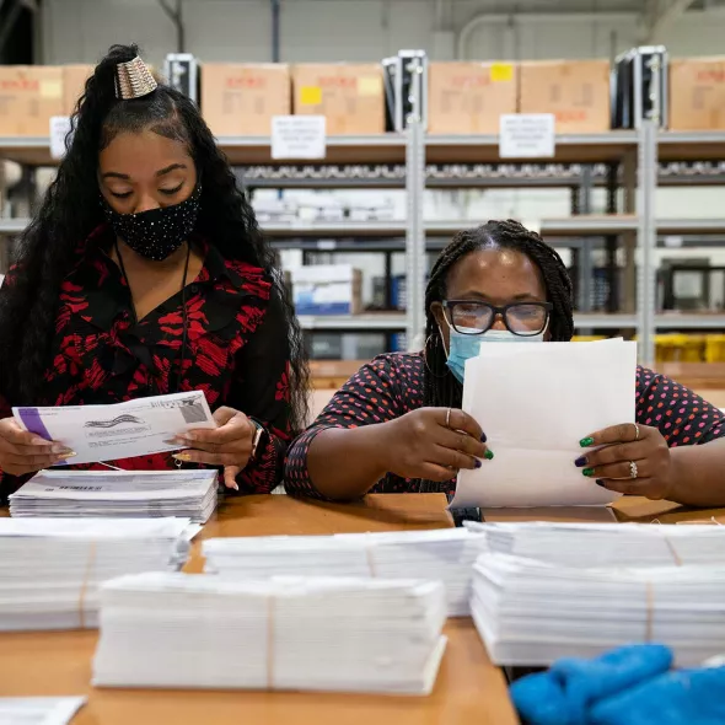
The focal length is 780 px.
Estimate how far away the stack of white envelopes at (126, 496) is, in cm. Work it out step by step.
Endpoints: (9, 496), (218, 495)
Physical size ≈ 30.5 cm
Size in pixels = √((218 - 9)² + (496 - 495)²) = 209 px
Depth = focal length × physical size / size in pixels = 780 × 30.5 / 209 = 113.8 cm
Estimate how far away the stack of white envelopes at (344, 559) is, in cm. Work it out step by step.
Endpoints: (204, 571), (471, 571)
Physical size ≈ 28.0 cm
Size in pixels = 471 - 204 = 267 px
Depth = focal length × physical size / size in pixels = 780 × 28.0 / 267 = 81.8 cm
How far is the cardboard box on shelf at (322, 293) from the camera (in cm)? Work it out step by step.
Endpoints: (292, 289), (362, 289)
Physical size ≈ 35.3 cm
Size in pixels = 362 - 292 = 70 px
Depth = focal length × physical size / size in pixels = 780 × 35.3 / 70 = 393.3 cm
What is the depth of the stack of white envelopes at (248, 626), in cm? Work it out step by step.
Endpoints: (99, 630), (445, 639)
Physical size ≈ 29.4 cm
Size in pixels = √((445 - 99)² + (639 - 630)²) = 346 px
Depth = focal length × physical size / size in pixels = 780 × 29.4 / 346 = 66.3 cm
